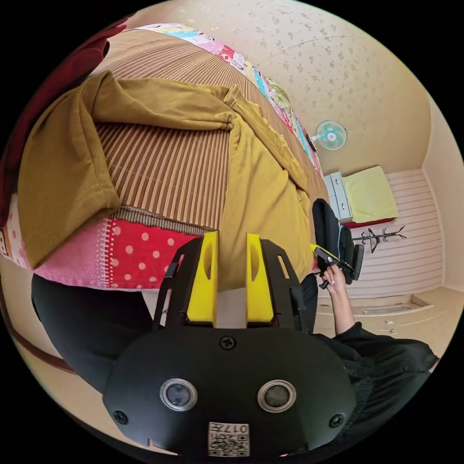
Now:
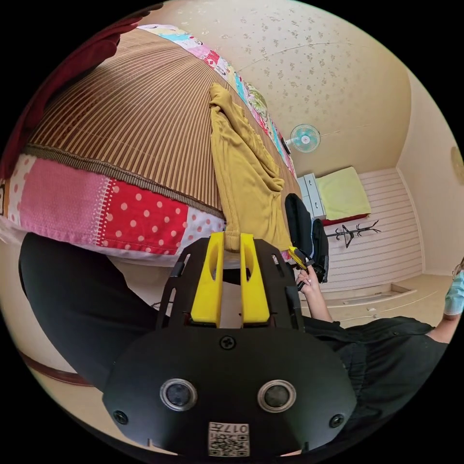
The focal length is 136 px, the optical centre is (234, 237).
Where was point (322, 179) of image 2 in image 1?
[349, 178]
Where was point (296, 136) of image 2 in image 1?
[322, 132]
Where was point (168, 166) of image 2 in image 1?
[179, 192]
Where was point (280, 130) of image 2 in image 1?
[305, 126]
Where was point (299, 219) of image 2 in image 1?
[327, 227]
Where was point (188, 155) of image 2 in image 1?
[203, 172]
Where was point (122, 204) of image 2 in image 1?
[126, 247]
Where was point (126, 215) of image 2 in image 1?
[133, 258]
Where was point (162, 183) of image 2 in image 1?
[172, 217]
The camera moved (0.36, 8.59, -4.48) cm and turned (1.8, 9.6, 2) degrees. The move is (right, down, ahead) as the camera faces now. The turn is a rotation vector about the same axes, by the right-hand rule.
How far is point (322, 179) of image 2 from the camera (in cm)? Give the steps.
Match in image 1: (349, 178)
Lens distortion: too large to triangulate
Depth ≈ 323.8 cm
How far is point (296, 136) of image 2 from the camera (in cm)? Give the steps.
Match in image 1: (322, 132)
Lens distortion: too large to triangulate
Depth ≈ 196.1 cm
